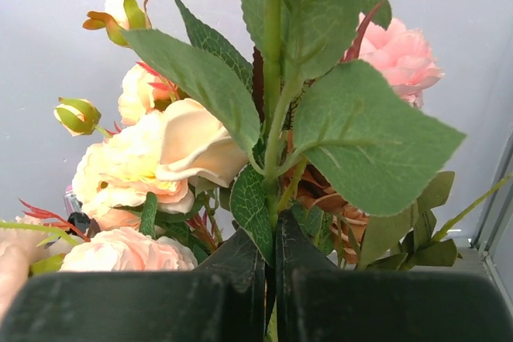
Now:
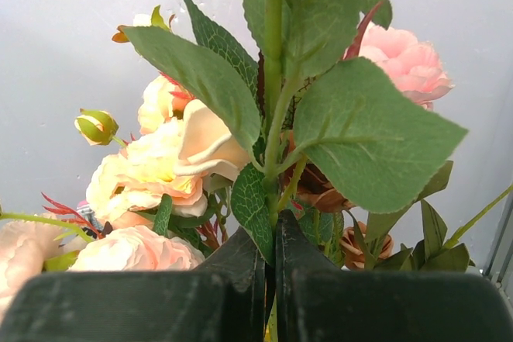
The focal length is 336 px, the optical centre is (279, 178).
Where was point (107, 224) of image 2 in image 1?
[93, 222]
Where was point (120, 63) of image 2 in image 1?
[98, 42]
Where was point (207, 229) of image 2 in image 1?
[196, 221]
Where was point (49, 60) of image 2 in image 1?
[21, 39]
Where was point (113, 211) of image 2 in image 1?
[100, 206]
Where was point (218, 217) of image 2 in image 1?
[207, 209]
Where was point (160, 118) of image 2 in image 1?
[142, 109]
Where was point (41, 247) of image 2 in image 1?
[25, 252]
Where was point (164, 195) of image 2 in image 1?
[149, 193]
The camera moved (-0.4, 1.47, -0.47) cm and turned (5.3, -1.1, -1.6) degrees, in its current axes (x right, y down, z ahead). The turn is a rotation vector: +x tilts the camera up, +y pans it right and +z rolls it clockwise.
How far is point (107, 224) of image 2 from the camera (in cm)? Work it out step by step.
Same point in image 1: (93, 222)
Lens distortion: small
Corrected for the turn = (93, 222) rotated by (-5.3, 1.1, 1.6) degrees = (97, 248)
Disparity in y = 248 - 224 = 24 px
Pixels from centre = 248 - 178 = 70 px
Depth = (focal length * move down - pixels from centre * move ahead) / disparity = (336 * 1.47 - 70 * (-0.47)) / 24 = (493.92 - (-32.9)) / 24 = 526.82 / 24 = 22.0 cm
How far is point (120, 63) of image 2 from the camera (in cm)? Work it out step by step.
Same point in image 1: (98, 42)
Lens distortion: small
Corrected for the turn = (98, 42) rotated by (-5.3, 1.1, 1.6) degrees = (115, 73)
Disparity in y = 73 - 63 = 10 px
Pixels from centre = 73 - 178 = -105 px
Depth = (focal length * move down - pixels from centre * move ahead) / disparity = (336 * 1.47 - (-105) * (-0.47)) / 10 = (493.92 - 49.35) / 10 = 444.57 / 10 = 44.5 cm
